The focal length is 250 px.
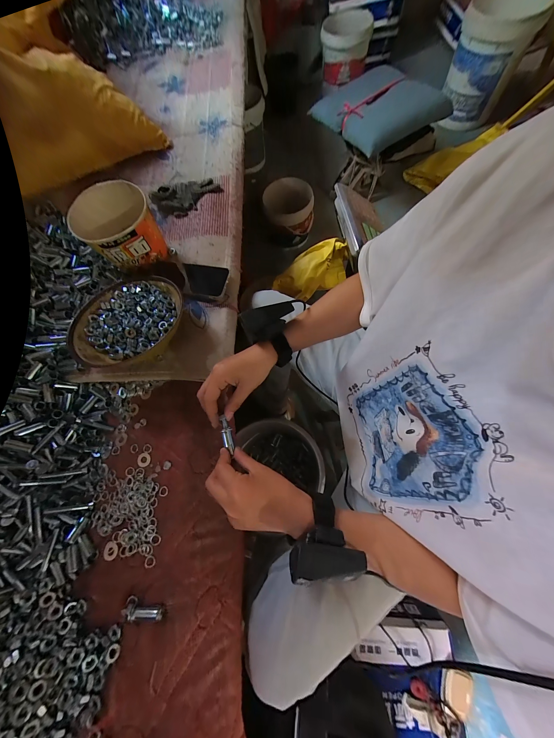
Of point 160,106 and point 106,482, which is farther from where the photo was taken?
point 160,106

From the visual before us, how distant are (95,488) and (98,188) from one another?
1.742 ft

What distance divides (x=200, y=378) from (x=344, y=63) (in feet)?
5.937

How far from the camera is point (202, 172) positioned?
0.633 m

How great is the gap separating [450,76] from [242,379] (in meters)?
1.793

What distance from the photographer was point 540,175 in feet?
0.457

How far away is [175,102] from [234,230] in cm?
55.4

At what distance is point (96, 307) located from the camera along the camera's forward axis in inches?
17.35

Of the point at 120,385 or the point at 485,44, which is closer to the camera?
the point at 120,385

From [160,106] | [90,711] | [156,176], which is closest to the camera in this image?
[90,711]

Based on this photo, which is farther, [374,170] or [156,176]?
[374,170]

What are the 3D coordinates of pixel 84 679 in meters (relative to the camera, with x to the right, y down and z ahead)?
(-0.234, 0.377, 0.298)

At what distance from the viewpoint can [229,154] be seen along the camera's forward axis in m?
0.639

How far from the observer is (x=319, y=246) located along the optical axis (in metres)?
0.734

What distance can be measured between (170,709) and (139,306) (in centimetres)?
54.0

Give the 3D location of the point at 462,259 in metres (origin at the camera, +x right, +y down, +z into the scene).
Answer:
(0.136, -0.080, 0.179)

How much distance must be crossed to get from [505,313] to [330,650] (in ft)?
1.468

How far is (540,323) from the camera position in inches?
6.01

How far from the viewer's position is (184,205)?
0.577 m

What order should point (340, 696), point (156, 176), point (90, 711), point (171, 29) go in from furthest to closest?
point (171, 29), point (156, 176), point (340, 696), point (90, 711)

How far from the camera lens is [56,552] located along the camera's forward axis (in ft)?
1.147

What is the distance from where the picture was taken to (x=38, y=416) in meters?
0.392

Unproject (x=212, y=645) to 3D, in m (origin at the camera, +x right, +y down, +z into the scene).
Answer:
(-0.083, 0.353, 0.312)
